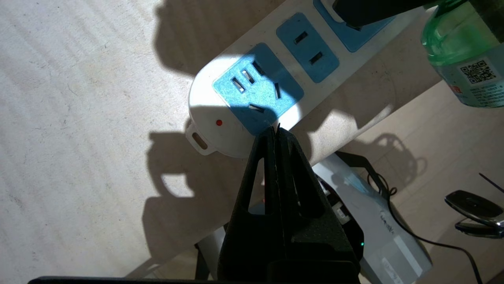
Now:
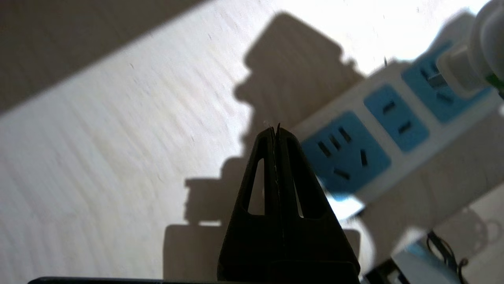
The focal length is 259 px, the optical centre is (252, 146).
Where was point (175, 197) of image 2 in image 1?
[92, 109]
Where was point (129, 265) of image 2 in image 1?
[47, 180]
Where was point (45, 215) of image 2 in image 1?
out of view
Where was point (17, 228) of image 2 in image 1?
out of view
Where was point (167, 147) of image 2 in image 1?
[77, 55]
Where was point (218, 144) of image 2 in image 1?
[135, 53]
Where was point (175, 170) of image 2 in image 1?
[88, 81]
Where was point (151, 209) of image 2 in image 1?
[65, 122]
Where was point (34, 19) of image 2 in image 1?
out of view
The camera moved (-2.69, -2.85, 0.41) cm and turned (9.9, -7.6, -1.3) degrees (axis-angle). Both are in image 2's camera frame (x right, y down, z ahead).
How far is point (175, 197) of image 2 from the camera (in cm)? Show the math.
Match in image 1: (92, 109)
Lens distortion: small
With the camera's turn undone = (92, 109) rotated by (-9.9, 7.6, 1.3) degrees = (138, 152)
Parallax in y = 152 - 197 = -45 px
Pixels from centre = 152 - 146 = 6 px
Depth = (focal length * move down - pixels from centre * move ahead) / parallax = (259 * (-2.85) - 6 * 0.41) / (-45) = (-738.15 - 2.46) / (-45) = -740.61 / (-45) = 16.5 cm
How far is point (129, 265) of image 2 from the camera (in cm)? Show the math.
Match in image 1: (47, 180)
Lens distortion: small
With the camera's turn undone = (47, 180) rotated by (-9.9, 7.6, 1.3) degrees = (91, 218)
Parallax in y = 218 - 265 = -47 px
Pixels from centre = 218 - 146 = 72 px
Depth = (focal length * move down - pixels from centre * move ahead) / parallax = (259 * (-2.85) - 72 * 0.41) / (-47) = (-738.15 - 29.52) / (-47) = -767.67 / (-47) = 16.3 cm
